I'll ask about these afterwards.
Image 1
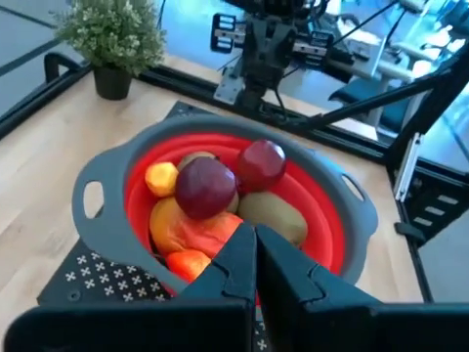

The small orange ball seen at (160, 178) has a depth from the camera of 25 cm.
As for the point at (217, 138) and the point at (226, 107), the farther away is the point at (226, 107).
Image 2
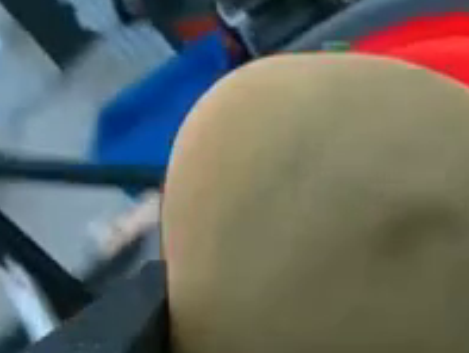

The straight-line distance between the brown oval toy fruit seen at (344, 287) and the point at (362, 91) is 2 cm.
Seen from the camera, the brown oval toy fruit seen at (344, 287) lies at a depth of 8 cm.
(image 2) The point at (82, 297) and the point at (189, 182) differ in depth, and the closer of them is the point at (189, 182).
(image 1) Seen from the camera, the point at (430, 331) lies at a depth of 4 cm.
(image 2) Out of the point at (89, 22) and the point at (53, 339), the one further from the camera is the point at (89, 22).
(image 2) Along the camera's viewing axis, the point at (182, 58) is 249 cm out.
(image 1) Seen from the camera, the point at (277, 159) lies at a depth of 29 cm.
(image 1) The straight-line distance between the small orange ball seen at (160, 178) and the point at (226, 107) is 51 cm.
